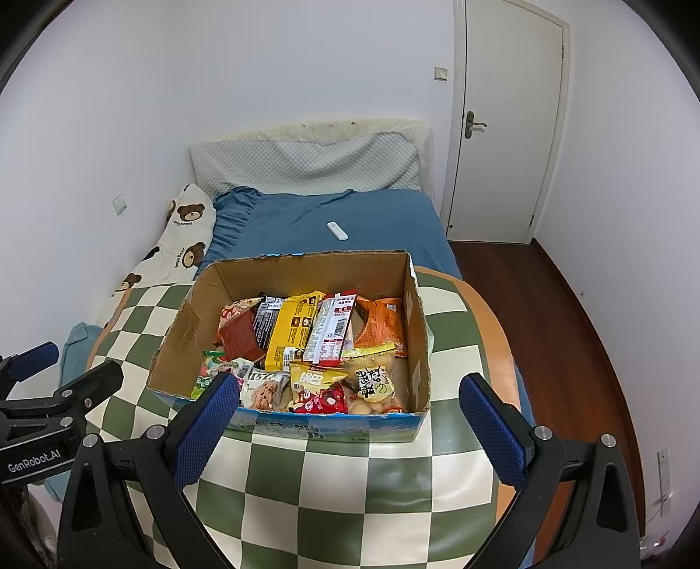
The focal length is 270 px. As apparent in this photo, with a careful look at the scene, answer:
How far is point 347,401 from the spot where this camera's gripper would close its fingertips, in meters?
0.204

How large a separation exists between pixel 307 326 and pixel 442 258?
0.877 metres

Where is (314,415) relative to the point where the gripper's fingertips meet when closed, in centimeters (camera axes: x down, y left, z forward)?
(7.3, 3.1, 10.2)

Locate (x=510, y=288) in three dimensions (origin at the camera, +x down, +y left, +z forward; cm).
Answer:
(-6.2, -115.8, 165.5)

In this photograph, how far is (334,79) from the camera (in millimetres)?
1193

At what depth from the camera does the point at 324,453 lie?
0.298 meters

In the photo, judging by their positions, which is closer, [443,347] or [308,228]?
[443,347]

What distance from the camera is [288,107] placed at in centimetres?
130.9

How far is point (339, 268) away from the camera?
1.398 ft

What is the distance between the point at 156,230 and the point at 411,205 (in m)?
1.470

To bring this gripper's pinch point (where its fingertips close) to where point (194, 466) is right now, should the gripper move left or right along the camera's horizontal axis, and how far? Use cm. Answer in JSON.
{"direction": "left", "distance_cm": 5.0}

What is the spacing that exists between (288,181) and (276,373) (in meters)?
1.512

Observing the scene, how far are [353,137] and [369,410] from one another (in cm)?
156.6

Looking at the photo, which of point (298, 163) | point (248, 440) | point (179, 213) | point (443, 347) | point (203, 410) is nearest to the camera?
point (203, 410)

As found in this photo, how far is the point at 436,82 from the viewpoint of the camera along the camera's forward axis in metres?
1.178

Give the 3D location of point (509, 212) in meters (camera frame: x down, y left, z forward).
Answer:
(-0.684, -1.318, 1.817)

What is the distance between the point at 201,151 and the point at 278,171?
58.1 centimetres

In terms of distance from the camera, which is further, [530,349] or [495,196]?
[495,196]

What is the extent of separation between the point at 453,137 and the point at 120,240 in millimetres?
2013

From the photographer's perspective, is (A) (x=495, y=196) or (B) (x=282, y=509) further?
(A) (x=495, y=196)

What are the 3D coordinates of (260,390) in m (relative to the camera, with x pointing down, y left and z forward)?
(0.122, 0.113, 0.326)

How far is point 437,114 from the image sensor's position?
133.4 cm

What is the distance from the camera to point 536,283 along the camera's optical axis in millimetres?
1682

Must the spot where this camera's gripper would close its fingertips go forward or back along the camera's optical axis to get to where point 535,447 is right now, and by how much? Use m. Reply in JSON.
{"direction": "back", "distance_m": 0.075}

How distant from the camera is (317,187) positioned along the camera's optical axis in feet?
5.225

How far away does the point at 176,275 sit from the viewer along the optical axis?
1089mm

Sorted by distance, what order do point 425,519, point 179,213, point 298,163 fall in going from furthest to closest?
point 298,163
point 179,213
point 425,519
